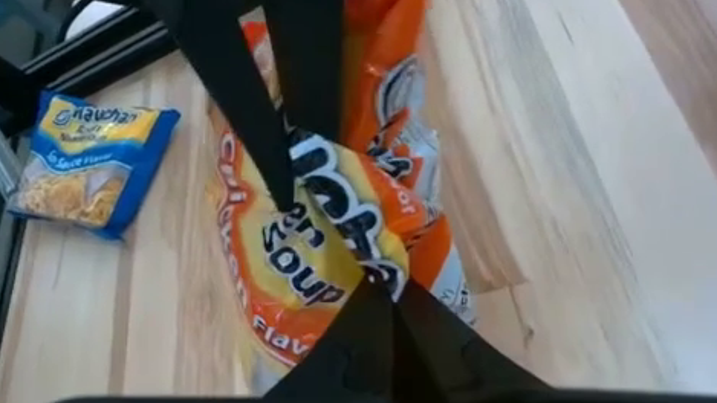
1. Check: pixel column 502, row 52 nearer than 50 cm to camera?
yep
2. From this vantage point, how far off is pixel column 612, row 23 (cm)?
28.0 cm
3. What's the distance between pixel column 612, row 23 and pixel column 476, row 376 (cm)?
27.7 cm
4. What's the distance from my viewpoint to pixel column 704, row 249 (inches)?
8.6 in
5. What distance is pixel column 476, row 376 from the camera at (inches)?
2.5 in
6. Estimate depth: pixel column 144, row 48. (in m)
0.445 m
